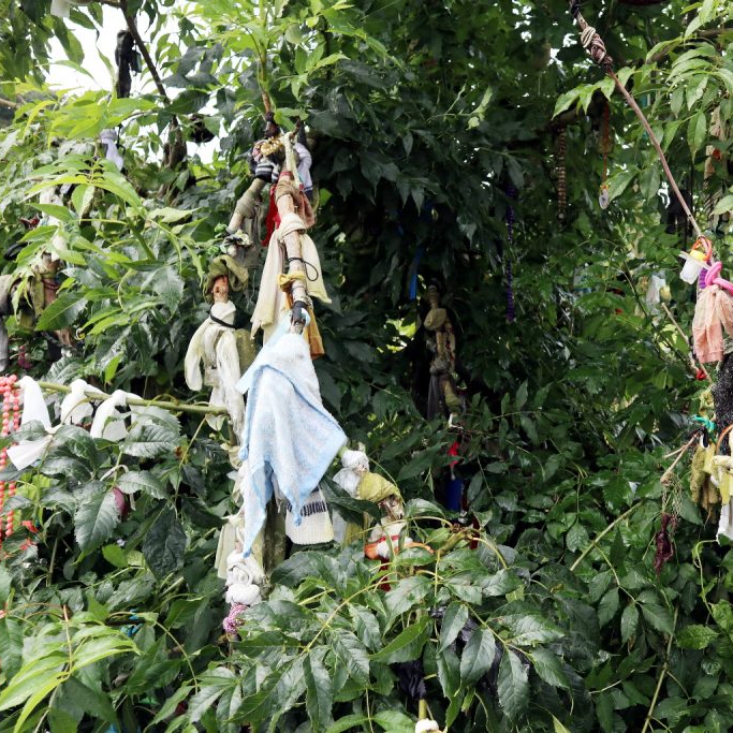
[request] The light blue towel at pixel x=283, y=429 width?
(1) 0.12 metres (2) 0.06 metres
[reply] 1
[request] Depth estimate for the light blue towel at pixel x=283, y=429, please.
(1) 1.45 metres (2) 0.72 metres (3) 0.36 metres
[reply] 1
